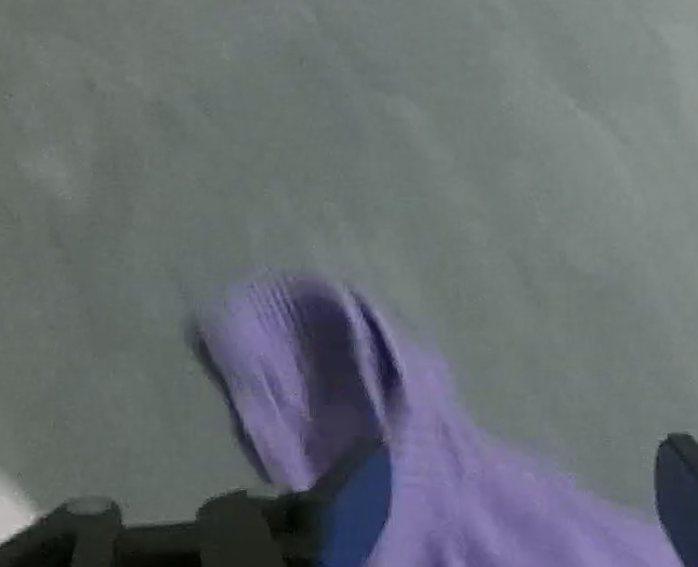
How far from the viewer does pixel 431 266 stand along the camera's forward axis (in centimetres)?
37.6

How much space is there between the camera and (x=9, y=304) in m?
0.258

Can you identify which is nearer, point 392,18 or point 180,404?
point 180,404

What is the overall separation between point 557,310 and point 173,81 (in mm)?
219

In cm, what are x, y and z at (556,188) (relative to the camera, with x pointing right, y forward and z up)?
(12.2, 46.2, 5.6)

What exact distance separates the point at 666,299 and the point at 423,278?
0.169 meters

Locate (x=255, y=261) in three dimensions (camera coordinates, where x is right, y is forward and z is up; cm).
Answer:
(-3.8, 32.5, 0.9)

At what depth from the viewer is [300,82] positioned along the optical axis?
405 millimetres

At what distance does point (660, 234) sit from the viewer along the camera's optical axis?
487 millimetres

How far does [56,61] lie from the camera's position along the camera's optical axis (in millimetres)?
329

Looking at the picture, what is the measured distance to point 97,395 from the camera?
25.8 centimetres

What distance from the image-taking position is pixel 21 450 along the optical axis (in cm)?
23.3

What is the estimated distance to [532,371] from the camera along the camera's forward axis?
1.190ft

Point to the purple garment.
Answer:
(333, 374)

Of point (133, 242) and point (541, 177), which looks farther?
point (541, 177)

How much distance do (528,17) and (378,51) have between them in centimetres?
19.1

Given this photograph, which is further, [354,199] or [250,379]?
[354,199]

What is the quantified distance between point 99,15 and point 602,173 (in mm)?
324
